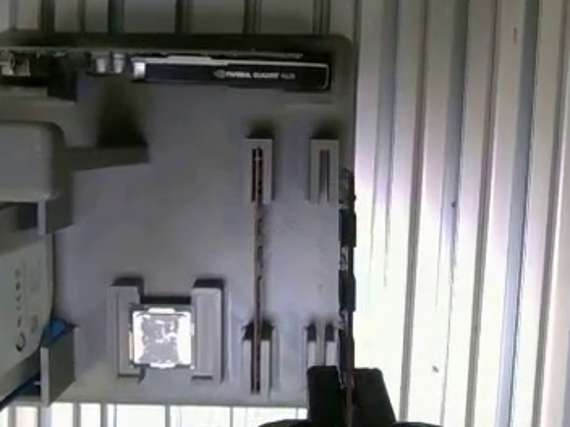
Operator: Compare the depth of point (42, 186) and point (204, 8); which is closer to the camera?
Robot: point (42, 186)
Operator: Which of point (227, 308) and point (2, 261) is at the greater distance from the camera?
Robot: point (227, 308)
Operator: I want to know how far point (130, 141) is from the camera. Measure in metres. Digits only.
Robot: 0.364
